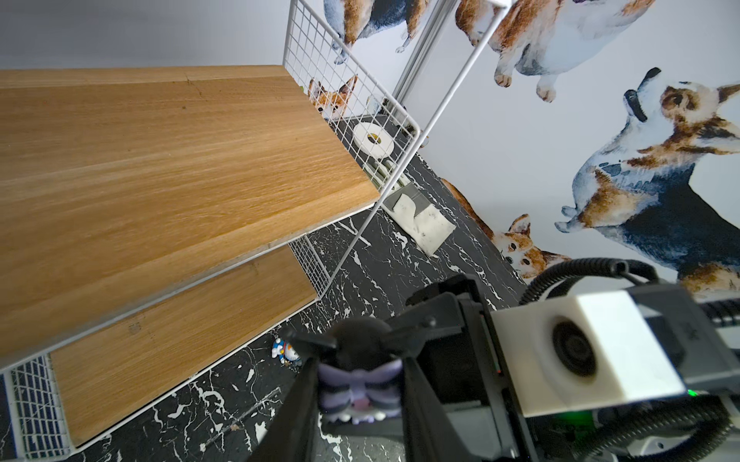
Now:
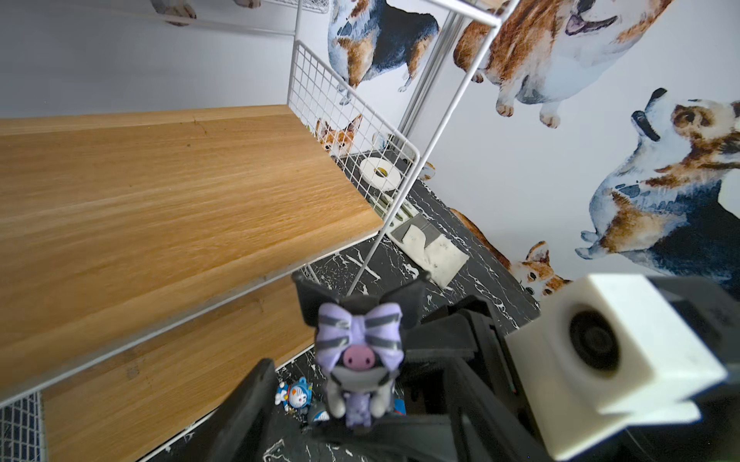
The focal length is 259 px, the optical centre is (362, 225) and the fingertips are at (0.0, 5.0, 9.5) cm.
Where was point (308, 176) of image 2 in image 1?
[307, 145]
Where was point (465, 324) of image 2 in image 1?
[454, 303]
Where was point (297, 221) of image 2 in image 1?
[298, 191]
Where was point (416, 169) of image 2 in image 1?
[416, 144]
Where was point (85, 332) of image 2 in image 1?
[105, 293]
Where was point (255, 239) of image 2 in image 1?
[258, 208]
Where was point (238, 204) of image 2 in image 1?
[239, 172]
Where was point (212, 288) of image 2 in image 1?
[221, 254]
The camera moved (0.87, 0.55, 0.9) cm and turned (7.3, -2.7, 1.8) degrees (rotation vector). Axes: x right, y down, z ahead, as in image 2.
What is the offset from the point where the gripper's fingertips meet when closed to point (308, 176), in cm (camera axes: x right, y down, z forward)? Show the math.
Same point in image 1: (307, 145)
Lens distortion: small
Corrected for the turn = (307, 145) rotated by (-7.3, 2.7, -1.8) degrees = (319, 182)
Disparity in x = 319 − 308 = 11 px
Pixels from centre = 319 − 362 = -43 px
Depth = (focal length × move right − pixels from centre × move ahead) ÷ disparity = (259 × 0.87 − (-43) × 0.9) ÷ 11 = (225.33 − (-38.7)) ÷ 11 = 264.03 ÷ 11 = 24.0 cm
Right of the camera ≈ -4.9 cm
Down from the camera ≈ -4.2 cm
From the fingertips = (right, down, depth) − fingertips = (-4.9, -4.2, 24.0) − (0.0, 5.0, 9.5) = (-4.9, -9.2, 14.5) cm
If I closed now, would that point be between the fingertips? no
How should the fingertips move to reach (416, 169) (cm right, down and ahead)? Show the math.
Same point in image 1: (416, 144)
Lens distortion: small
Corrected for the turn = (416, 144) rotated by (-7.3, 2.7, -1.8) degrees = (425, 177)
Disparity in x = 425 − 416 = 9 px, too small to triangulate
Depth by eye ≈ 20.1 cm
Right of the camera ≈ 4.2 cm
Down from the camera ≈ -4.0 cm
From the fingertips = (right, down, depth) − fingertips = (4.2, -4.0, 20.1) − (0.0, 5.0, 9.5) = (4.2, -9.0, 10.6) cm
If I closed now, would that point be between the fingertips? no
